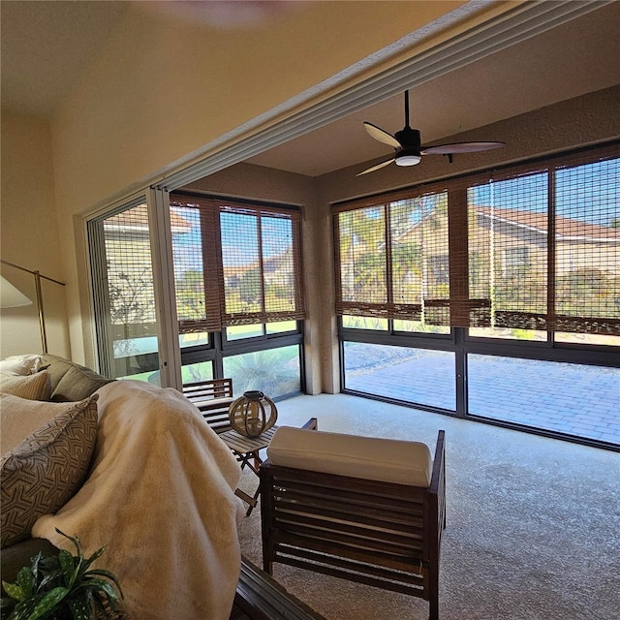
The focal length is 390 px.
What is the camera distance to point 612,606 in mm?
1643

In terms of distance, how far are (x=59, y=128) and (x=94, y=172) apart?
1004 millimetres

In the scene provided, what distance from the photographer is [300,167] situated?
14.7ft

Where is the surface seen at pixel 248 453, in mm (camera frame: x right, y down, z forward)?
(-385, 901, 2414)

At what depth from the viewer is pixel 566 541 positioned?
6.79 ft

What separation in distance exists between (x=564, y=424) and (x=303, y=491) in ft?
9.31

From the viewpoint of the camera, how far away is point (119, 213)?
2945 millimetres

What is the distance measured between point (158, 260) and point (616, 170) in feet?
11.0

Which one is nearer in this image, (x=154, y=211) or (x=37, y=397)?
(x=37, y=397)

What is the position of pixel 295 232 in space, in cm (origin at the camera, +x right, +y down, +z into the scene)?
(-18, -97, 480)

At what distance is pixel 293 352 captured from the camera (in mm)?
4965

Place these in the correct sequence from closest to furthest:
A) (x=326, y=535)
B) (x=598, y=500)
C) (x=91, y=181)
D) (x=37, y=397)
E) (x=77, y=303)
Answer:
(x=326, y=535) < (x=37, y=397) < (x=598, y=500) < (x=91, y=181) < (x=77, y=303)

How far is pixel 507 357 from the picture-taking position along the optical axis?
3.67m

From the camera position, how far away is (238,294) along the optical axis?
4227mm

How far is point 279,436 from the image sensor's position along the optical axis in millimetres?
1743

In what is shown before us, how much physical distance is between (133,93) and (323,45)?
1630mm

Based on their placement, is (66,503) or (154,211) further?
(154,211)

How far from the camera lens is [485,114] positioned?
3193mm

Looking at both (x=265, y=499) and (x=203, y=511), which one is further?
(x=265, y=499)

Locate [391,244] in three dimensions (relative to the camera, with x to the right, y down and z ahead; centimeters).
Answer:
(91, -73, 429)

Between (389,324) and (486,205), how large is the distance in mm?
1641

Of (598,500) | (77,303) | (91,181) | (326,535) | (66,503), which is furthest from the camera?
(77,303)

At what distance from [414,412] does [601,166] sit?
109 inches
